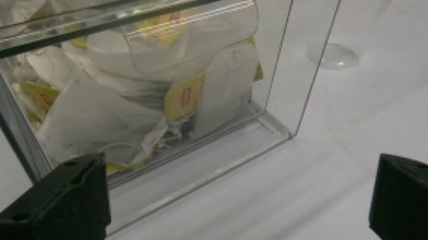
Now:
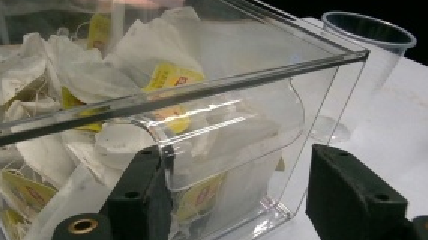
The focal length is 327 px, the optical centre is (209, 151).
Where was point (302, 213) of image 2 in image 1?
[304, 132]
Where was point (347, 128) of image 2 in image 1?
[355, 53]
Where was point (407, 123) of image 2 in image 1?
[422, 45]
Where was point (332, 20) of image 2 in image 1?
out of view
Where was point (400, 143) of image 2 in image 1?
[410, 65]
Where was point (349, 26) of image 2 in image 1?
out of view
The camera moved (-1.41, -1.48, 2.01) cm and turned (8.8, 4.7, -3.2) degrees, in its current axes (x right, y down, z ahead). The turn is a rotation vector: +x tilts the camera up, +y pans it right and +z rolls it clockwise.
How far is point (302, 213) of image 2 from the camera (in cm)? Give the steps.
Same point in image 1: (304, 132)
Lens distortion: small
Corrected for the turn = (304, 132) rotated by (-8.8, -4.7, 3.2) degrees = (275, 187)
Parallax in x = 275 - 302 = -27 px
Pixels from centre = 275 - 209 = 66 px
Depth = (focal length * move right - pixels from centre * move ahead) / parallax = (327 * (-1.41) - 66 * 2.01) / (-27) = (-461.07 - 132.66) / (-27) = -593.73 / (-27) = 22.0 cm
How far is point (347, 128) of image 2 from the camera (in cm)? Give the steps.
Same point in image 1: (355, 53)
Lens distortion: small
Corrected for the turn = (355, 53) rotated by (-8.8, -4.7, 3.2) degrees = (323, 115)
Parallax in x = 323 - 347 = -24 px
Pixels from centre = 323 - 209 = 114 px
Depth = (focal length * move right - pixels from centre * move ahead) / parallax = (327 * (-1.41) - 114 * 2.01) / (-24) = (-461.07 - 229.14) / (-24) = -690.21 / (-24) = 28.8 cm
